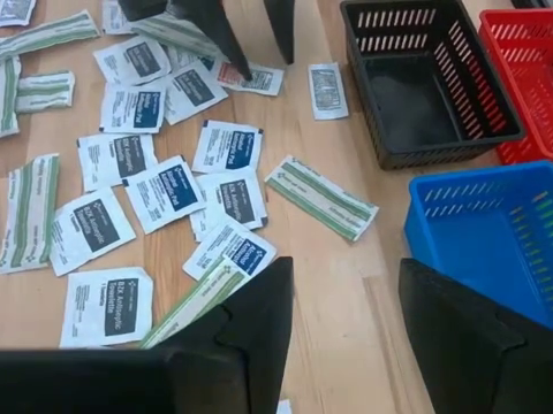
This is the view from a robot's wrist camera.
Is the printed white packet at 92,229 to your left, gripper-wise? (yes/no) yes
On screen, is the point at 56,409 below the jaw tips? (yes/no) yes
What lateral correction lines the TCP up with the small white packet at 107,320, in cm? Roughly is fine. left 15 centimetres
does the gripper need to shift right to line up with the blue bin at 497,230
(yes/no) yes
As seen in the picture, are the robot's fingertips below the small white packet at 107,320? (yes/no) no
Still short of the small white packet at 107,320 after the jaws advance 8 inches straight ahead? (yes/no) no
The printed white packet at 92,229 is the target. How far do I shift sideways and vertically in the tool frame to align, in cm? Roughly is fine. left 17 centimetres, down 5 centimetres
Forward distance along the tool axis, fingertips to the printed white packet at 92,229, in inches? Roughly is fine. 6 inches
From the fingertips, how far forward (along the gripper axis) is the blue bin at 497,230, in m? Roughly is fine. 0.18 metres
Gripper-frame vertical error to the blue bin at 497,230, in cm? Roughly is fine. down 7 centimetres
